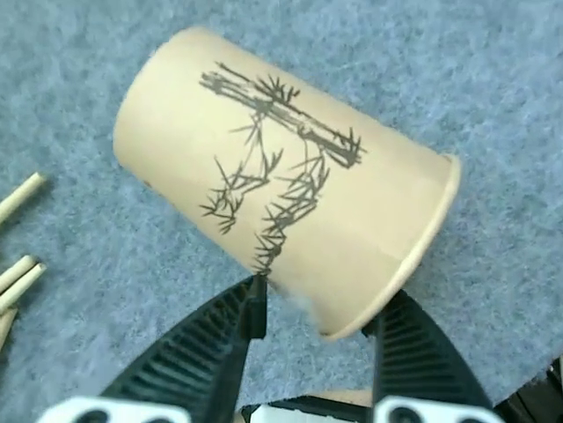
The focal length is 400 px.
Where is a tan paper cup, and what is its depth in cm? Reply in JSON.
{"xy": [315, 194], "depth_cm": 10.4}
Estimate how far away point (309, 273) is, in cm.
11.0
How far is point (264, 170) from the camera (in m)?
0.11
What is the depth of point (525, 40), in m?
0.15
